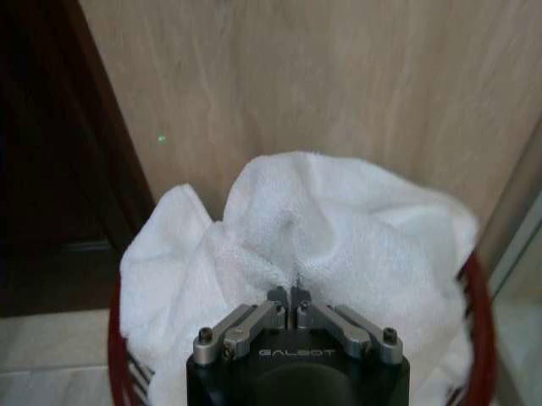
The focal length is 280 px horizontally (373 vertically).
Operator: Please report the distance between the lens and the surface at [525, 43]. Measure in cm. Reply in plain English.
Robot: Looks like 26.0 centimeters.
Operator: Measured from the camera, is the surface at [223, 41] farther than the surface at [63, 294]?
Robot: no
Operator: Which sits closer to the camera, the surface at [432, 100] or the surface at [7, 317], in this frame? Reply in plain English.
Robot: The surface at [432, 100], I think.
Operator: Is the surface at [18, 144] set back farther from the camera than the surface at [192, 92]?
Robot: yes
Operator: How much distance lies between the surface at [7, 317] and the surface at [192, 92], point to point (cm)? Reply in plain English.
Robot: Best guess: 75.1 centimeters.
